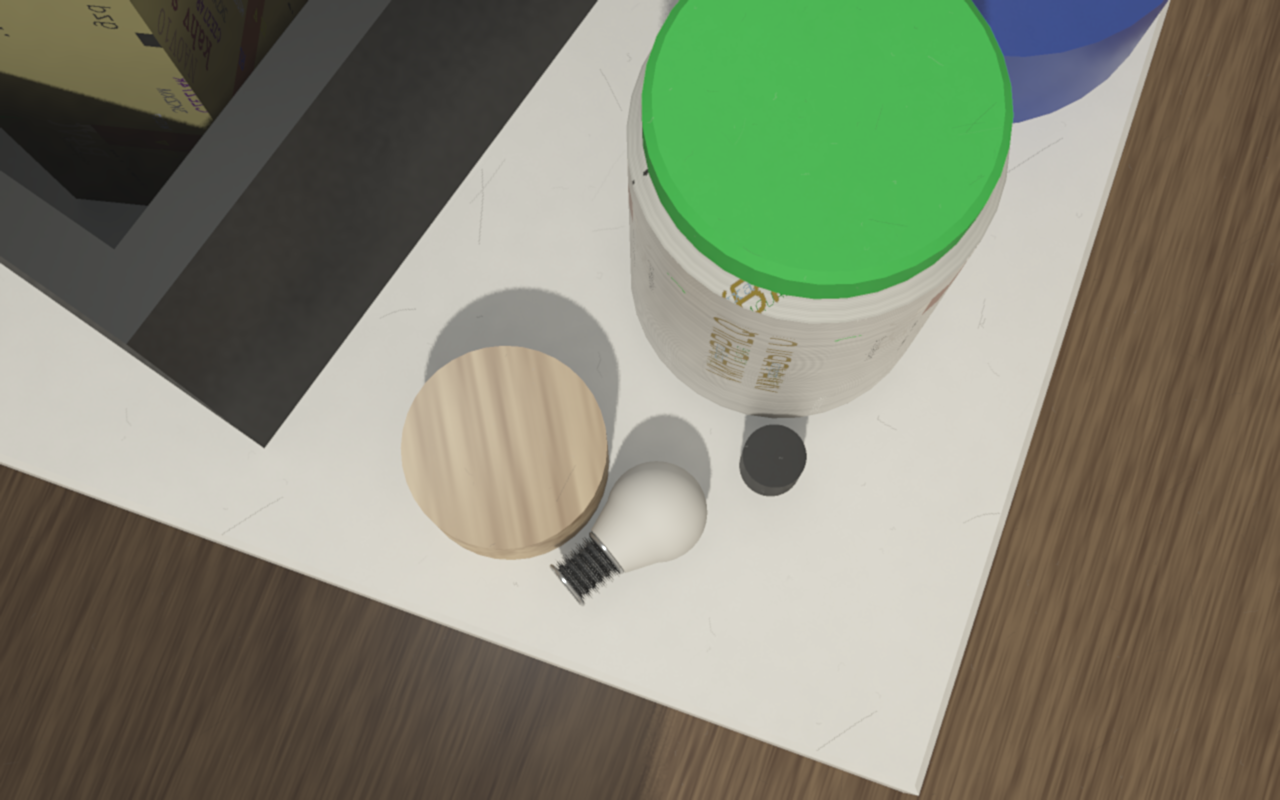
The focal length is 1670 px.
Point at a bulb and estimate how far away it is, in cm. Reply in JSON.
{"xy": [638, 527], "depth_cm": 41.3}
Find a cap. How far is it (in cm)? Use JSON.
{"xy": [772, 460], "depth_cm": 42.4}
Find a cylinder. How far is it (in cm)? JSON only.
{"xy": [506, 452], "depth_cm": 41.5}
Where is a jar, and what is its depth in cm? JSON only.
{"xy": [808, 189], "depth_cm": 32.1}
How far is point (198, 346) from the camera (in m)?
0.357
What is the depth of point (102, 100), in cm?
37.2
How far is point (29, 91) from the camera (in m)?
0.371
